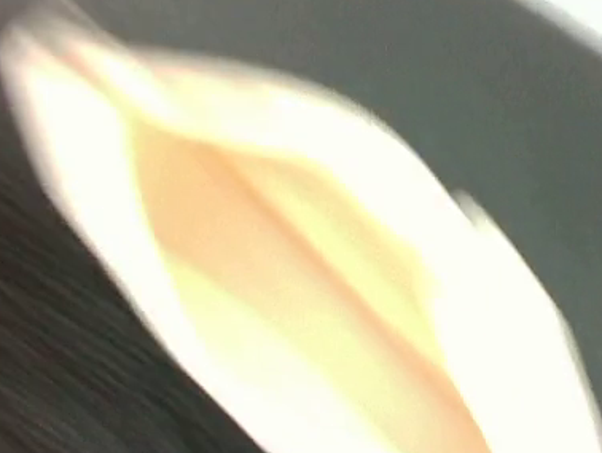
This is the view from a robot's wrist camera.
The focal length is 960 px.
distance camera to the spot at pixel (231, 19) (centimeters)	40.0
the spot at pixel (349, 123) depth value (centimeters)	37.9
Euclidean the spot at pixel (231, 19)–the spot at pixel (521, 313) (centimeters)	16.5
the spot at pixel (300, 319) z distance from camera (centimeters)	36.1
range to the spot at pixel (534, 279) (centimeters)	36.4
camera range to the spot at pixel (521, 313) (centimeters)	35.9
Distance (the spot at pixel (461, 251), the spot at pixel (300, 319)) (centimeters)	6.6
